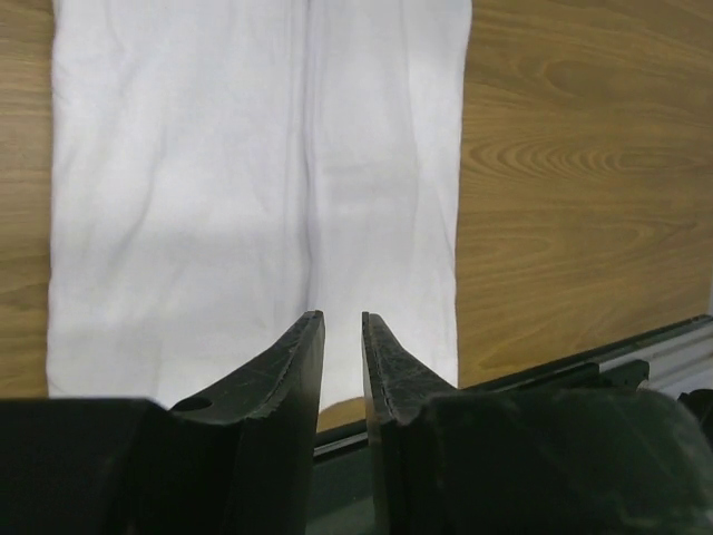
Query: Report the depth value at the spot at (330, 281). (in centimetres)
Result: 27.7 cm
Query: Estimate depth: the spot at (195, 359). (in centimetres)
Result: 24.2 cm
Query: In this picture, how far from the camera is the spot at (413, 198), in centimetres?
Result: 30.4 cm
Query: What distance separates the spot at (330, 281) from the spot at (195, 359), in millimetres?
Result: 92 mm
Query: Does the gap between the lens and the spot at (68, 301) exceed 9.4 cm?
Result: Yes
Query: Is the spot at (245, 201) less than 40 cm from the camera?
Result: Yes
